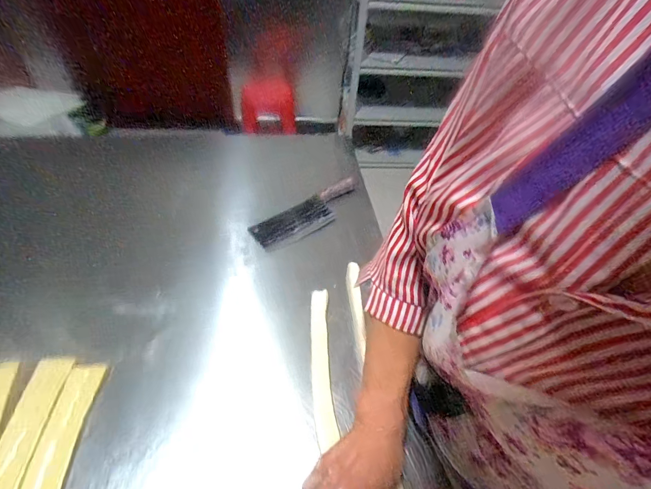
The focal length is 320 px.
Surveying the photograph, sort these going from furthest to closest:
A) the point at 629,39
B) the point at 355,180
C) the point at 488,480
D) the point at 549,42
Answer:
the point at 355,180
the point at 488,480
the point at 549,42
the point at 629,39

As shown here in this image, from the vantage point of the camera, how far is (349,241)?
2.260ft

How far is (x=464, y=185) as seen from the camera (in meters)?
0.223

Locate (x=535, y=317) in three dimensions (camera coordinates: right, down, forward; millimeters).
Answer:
(119, 42, 183)

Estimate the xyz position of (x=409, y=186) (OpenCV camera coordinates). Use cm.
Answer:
(8.1, -5.5, 30.9)

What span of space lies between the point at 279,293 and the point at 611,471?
1.650ft

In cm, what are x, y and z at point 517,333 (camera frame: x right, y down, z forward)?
(11.3, 5.2, 19.0)

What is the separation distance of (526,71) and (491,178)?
63 mm

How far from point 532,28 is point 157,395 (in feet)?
1.902

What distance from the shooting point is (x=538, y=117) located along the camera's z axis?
0.621 ft

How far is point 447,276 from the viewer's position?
240mm

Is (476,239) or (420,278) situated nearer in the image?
(476,239)

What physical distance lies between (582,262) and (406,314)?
0.191m

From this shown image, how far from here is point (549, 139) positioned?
18.2 centimetres

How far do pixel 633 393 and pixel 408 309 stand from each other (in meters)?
0.196

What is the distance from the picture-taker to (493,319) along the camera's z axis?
20.0cm

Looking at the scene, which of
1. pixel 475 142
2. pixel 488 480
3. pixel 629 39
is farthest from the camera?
pixel 488 480

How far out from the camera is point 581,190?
162 mm

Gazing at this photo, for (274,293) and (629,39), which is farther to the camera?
(274,293)

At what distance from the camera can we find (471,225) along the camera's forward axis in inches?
8.61

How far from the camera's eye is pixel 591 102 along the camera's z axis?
0.167m

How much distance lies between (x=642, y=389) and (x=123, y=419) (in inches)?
21.05

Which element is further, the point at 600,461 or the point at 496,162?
the point at 496,162
